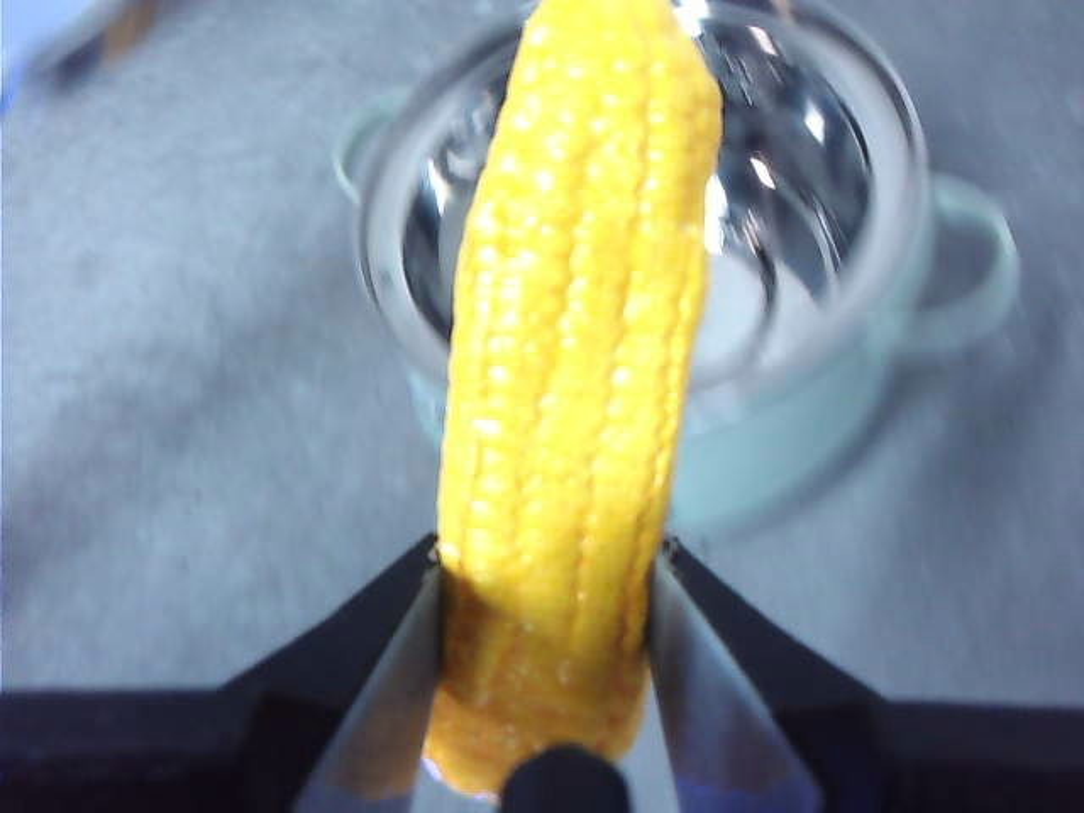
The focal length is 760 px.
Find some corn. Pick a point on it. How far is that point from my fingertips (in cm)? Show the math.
Where the fingertips would meet: pixel (554, 551), depth ≈ 13.4 cm
Corn: pixel (576, 339), depth ≈ 10.8 cm
Forward = object depth - fingertip depth = 10.8 - 13.4 = -2.6 cm
Right of the fingertips ≈ 0.3 cm
Down from the fingertips ≈ -3.5 cm
Straight-line distance = sqrt(forward^2 + right^2 + down^2) = sqrt((-2.6)^2 + 0.3^2 + (-3.5)^2) = 4.4 cm
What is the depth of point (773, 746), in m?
0.078
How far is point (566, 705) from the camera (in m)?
0.116
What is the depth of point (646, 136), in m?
0.106
